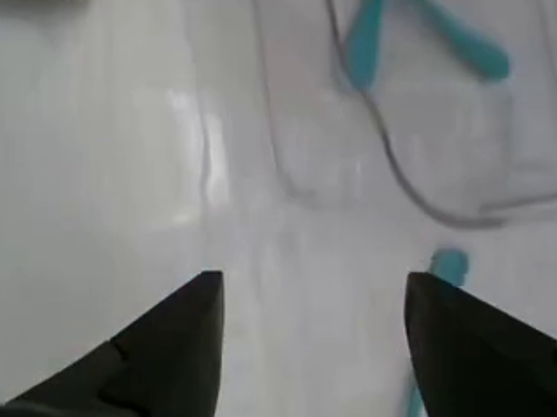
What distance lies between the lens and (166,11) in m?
0.258

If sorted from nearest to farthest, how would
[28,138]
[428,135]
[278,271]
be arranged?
[28,138] → [278,271] → [428,135]

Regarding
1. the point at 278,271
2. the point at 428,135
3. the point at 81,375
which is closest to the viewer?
the point at 81,375

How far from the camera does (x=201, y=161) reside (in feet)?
0.855

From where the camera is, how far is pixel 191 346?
77 mm

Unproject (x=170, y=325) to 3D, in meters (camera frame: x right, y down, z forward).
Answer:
(-0.015, 0.017, 0.080)

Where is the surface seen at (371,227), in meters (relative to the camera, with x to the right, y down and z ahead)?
(0.047, 0.010, 0.294)

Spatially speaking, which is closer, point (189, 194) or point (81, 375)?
point (81, 375)

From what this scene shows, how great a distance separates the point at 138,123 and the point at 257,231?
74mm

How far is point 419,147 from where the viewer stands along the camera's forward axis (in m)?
0.309

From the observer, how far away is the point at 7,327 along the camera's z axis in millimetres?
225

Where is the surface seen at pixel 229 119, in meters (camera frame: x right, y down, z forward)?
(-0.023, -0.042, 0.267)

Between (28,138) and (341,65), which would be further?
(341,65)

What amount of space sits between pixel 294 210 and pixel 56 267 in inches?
4.41

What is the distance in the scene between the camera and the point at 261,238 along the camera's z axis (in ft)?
0.886

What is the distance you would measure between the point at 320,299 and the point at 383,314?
0.121 ft

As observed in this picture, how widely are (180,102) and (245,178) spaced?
0.153 ft

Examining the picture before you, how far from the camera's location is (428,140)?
0.311 meters

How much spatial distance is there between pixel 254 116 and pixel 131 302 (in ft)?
0.340

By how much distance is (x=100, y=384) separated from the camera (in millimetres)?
63

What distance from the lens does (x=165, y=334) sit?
0.253ft

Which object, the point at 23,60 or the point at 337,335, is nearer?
the point at 23,60

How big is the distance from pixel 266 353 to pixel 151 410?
8.32 inches
